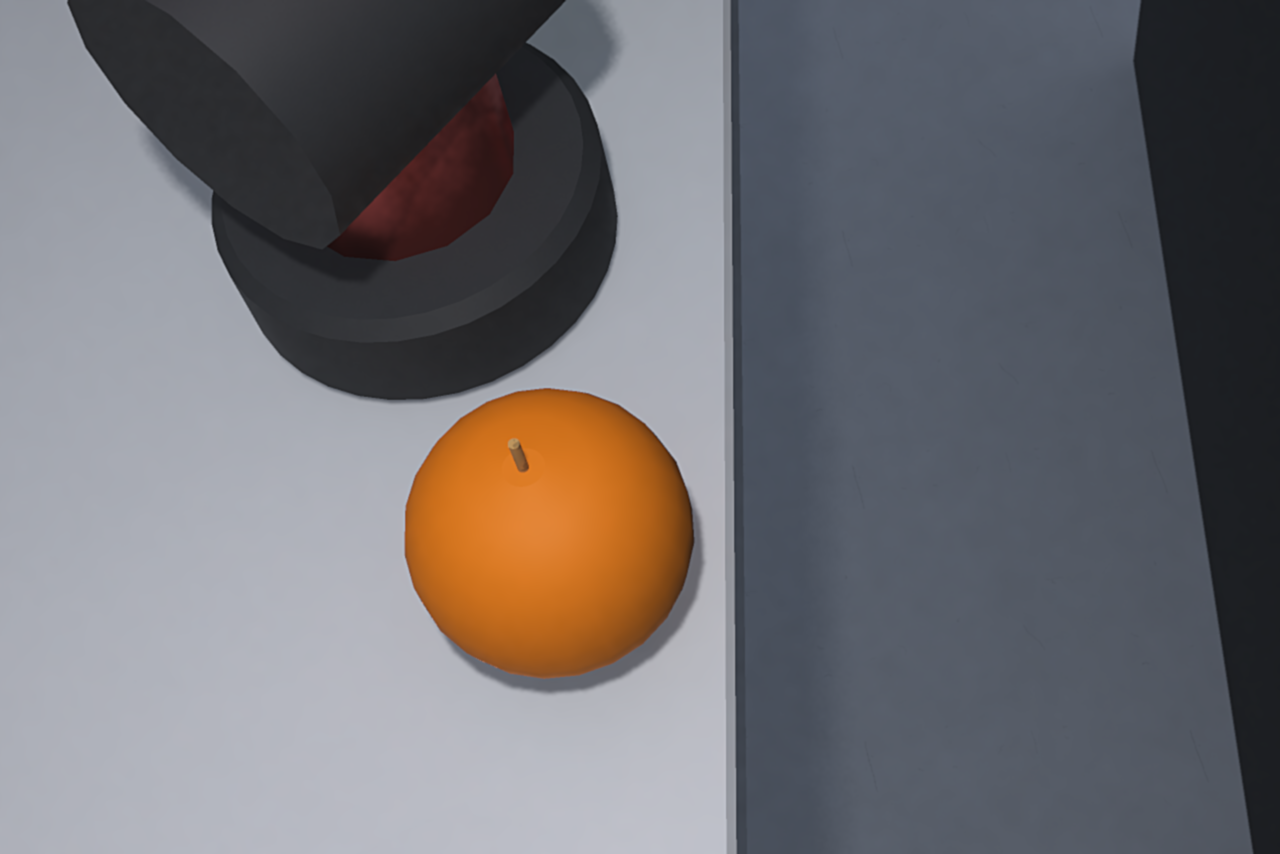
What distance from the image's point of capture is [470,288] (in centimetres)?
44.9

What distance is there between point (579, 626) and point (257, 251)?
13.9cm

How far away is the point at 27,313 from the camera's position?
510 mm

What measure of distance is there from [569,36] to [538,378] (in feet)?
0.38

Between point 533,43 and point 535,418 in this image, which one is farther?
point 533,43

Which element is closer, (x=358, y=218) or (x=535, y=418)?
(x=535, y=418)

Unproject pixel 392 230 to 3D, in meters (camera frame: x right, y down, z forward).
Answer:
(-0.059, -0.047, 0.446)

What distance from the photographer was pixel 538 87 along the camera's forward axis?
0.48m

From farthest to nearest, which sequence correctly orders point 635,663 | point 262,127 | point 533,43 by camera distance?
1. point 533,43
2. point 635,663
3. point 262,127

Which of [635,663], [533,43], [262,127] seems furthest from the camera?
[533,43]

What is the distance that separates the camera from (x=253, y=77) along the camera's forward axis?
371 mm

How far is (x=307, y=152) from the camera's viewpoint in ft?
1.25

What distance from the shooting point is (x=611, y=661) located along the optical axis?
409mm

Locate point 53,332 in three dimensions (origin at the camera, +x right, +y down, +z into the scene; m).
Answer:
(-0.160, -0.026, 0.505)

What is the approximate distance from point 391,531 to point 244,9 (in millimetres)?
140

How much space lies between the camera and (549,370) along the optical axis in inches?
18.72

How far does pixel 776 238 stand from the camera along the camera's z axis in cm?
159.0

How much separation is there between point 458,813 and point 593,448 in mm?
91

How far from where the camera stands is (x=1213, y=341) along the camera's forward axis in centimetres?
131.3

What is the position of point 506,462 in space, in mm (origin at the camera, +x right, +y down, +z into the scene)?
(-28, 8, 393)

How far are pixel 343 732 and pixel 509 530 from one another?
0.08 metres

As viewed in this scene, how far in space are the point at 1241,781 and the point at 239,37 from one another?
3.614 feet

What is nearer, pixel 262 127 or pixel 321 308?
pixel 262 127
